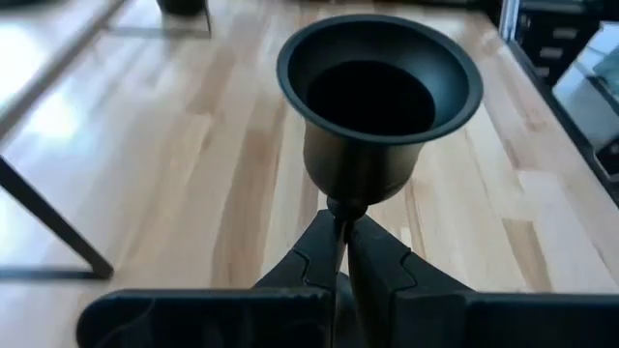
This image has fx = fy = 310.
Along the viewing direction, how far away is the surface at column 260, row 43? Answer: Close to 49.3cm.
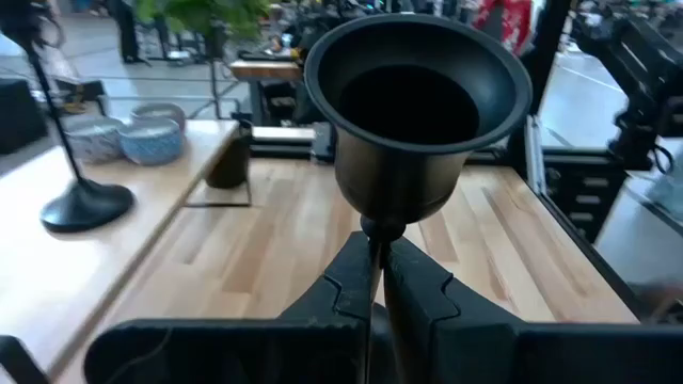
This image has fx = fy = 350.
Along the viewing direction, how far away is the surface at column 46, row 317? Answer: Close to 20.3cm.
